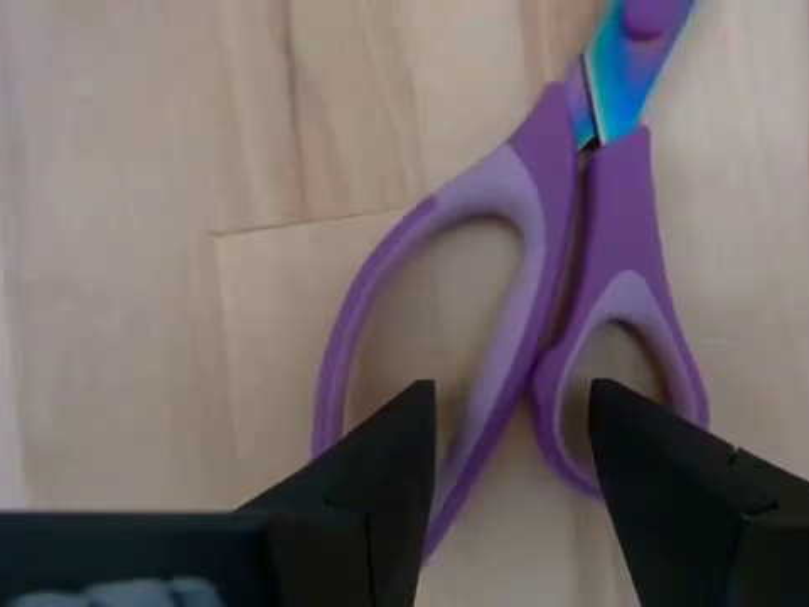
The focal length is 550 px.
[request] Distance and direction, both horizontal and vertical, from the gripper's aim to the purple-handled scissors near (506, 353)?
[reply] 0.1 cm left / 0.9 cm up.
